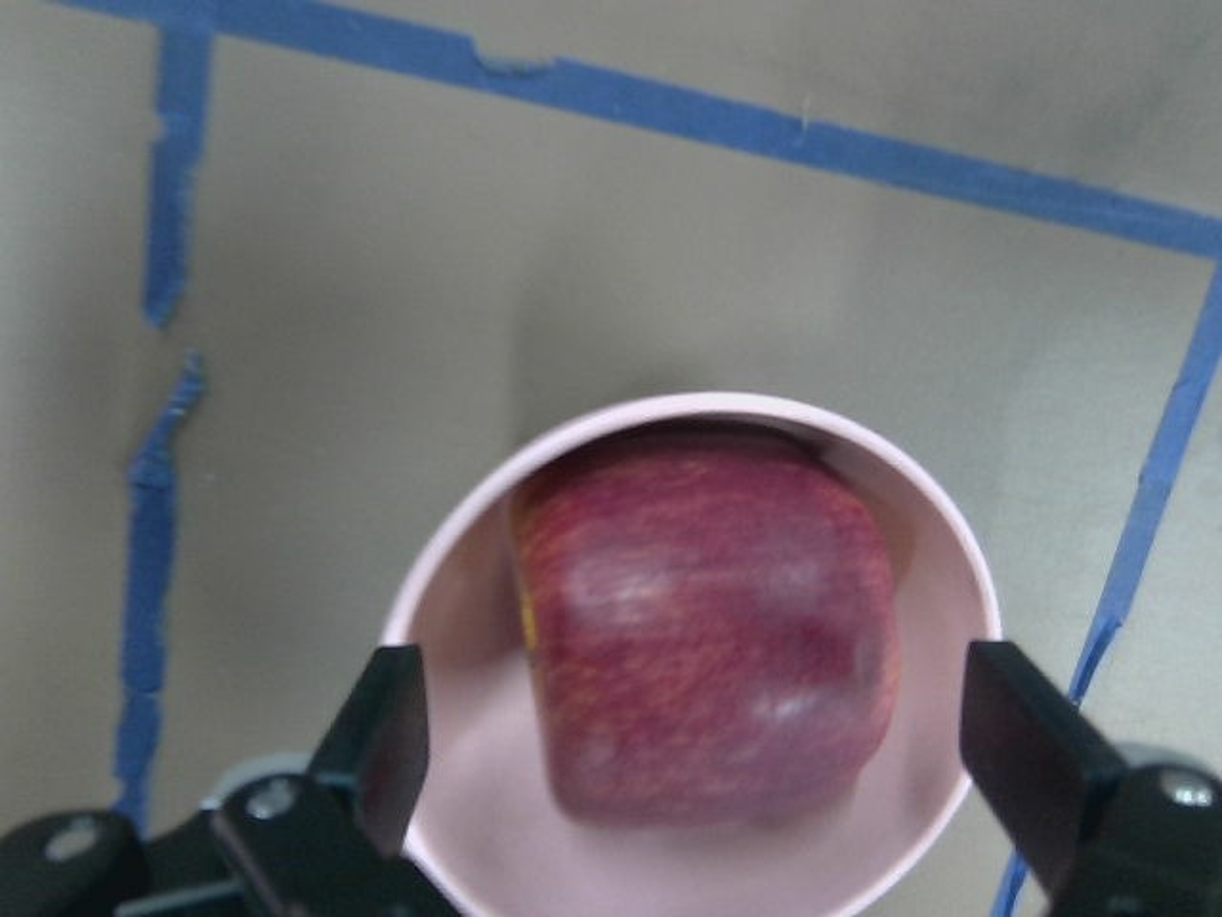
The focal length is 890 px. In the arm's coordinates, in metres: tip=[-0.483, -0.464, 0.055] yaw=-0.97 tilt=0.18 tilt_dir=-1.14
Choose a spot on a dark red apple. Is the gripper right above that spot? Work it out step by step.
Dark red apple: at (707, 652)
Where the gripper would land: (690, 672)
Gap right in the picture ~ 0.002 m
Gap up in the picture ~ 0.006 m
Picture right, in the arm's axes = (cos(yaw), sin(yaw)) = (cos(-0.97), sin(-0.97)) = (0.565, -0.825)
Picture up, in the arm's axes = (-sin(yaw), cos(yaw)) = (0.825, 0.565)
Move = gap right * picture right + gap up * picture up = 0.002 * (0.565, -0.825) + 0.006 * (0.825, 0.565) = (0.006, 0.002) m
Target = tip + move = (-0.483, -0.464) + (0.006, 0.002) = (-0.477, -0.462) m
Length of the move = sqrt(0.006**2 + 0.002**2) = 0.006 m
Lined up (within 0.02 m)? 0.006 < 0.02, so yes
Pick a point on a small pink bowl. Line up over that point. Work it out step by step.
Small pink bowl: at (461, 575)
Where the gripper would land: (690, 672)
Gap right in the picture ~ -0.040 m
Gap up in the picture ~ 0.013 m
Picture right, in the arm's axes = (cos(yaw), sin(yaw)) = (cos(-0.97), sin(-0.97)) = (0.565, -0.825)
Picture up, in the arm's axes = (-sin(yaw), cos(yaw)) = (0.825, 0.565)
Move = gap right * picture right + gap up * picture up = -0.040 * (0.565, -0.825) + 0.013 * (0.825, 0.565) = (-0.012, 0.040) m
Target = tip + move = (-0.483, -0.464) + (-0.012, 0.040) = (-0.495, -0.424) m
Length of the move = sqrt((-0.012)**2 + 0.040**2) = 0.042 m
Lined up to begin with (within 0.02 m)? 0.042 >= 0.02, so no
